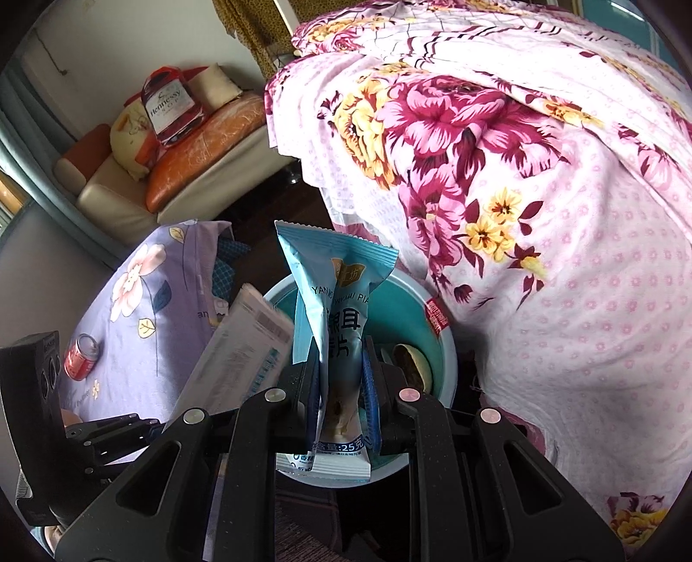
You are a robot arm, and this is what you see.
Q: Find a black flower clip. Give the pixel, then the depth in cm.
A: I can't find the black flower clip in this picture.
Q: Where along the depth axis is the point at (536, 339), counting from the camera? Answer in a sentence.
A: That's 14.1 centimetres.
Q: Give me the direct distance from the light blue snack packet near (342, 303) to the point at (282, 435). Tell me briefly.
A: Straight line: 6.8 centimetres.
